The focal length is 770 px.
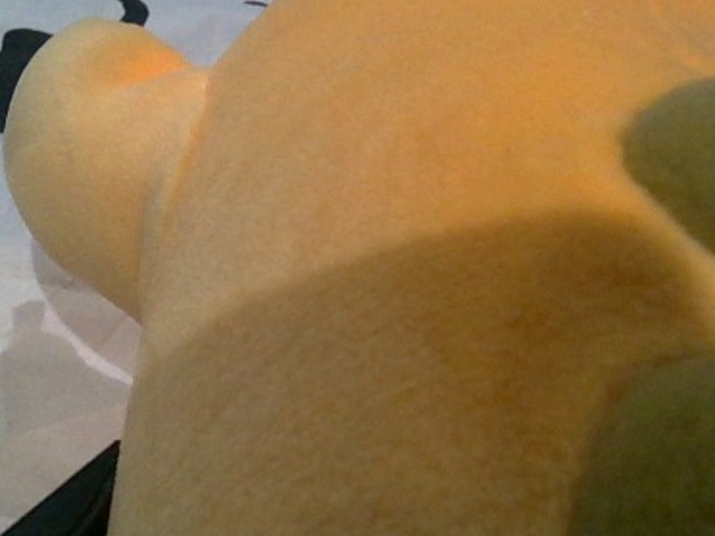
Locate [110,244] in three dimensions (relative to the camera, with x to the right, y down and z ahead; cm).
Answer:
(-3.7, -0.3, 11.3)

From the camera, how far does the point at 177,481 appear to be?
69 mm

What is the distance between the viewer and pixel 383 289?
0.065m

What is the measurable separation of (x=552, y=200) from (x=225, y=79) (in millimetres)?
57

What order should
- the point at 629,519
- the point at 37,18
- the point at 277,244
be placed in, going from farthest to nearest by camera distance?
the point at 37,18
the point at 277,244
the point at 629,519

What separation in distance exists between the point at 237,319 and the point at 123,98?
2.39 inches

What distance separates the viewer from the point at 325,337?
6.5 centimetres

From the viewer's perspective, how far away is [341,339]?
64mm

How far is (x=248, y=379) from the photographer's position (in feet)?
0.221

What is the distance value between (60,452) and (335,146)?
0.099 metres

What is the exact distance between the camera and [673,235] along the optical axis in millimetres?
61

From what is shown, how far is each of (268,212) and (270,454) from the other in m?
0.025

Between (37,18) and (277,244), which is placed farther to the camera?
(37,18)

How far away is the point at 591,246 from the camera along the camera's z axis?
0.062 metres

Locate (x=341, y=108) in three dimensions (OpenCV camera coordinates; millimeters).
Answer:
(-2, -17, 81)

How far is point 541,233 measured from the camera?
63mm

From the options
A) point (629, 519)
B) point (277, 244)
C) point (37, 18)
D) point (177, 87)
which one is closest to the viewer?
point (629, 519)

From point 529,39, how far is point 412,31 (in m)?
0.014

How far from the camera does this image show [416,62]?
0.268 ft

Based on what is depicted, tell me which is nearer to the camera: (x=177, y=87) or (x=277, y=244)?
(x=277, y=244)

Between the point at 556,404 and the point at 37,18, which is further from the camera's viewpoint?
the point at 37,18

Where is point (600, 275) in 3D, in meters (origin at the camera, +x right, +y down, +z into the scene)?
(0.019, 0.001, 0.061)

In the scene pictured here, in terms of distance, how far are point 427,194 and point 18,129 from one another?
0.089 metres
